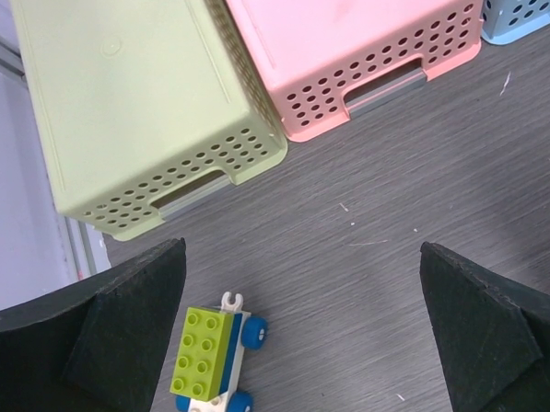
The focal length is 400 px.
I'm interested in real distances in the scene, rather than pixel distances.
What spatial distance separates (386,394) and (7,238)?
1.325ft

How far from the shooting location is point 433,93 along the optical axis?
36.3 centimetres

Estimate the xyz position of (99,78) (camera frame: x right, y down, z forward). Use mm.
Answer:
(-159, -117, 375)

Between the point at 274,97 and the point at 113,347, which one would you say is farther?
the point at 274,97

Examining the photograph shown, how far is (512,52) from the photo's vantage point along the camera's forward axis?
34.9cm

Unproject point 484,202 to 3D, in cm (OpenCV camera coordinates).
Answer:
(18.0, -0.3, 32.8)

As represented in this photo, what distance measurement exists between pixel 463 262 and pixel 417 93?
297 millimetres

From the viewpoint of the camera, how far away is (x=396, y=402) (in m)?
0.31

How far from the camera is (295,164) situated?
38.9 centimetres

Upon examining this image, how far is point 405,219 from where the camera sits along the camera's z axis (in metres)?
0.34

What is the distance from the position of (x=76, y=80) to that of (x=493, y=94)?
385 millimetres

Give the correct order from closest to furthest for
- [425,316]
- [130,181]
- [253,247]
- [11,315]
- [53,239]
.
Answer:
1. [11,315]
2. [425,316]
3. [130,181]
4. [253,247]
5. [53,239]

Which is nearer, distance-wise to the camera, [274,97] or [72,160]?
[274,97]

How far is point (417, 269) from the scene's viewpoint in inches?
13.07

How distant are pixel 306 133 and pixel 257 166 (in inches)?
2.29

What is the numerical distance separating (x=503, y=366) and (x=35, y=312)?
0.325 feet

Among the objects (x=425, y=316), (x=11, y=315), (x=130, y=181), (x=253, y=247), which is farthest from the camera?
(x=253, y=247)

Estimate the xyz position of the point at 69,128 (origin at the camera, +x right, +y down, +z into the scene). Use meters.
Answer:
(-0.183, -0.070, 0.372)

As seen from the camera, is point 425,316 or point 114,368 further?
point 425,316

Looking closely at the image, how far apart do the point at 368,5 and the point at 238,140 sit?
0.503ft

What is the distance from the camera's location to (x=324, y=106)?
1.194 feet

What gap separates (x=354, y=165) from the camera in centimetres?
37.0

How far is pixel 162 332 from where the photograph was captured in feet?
0.43
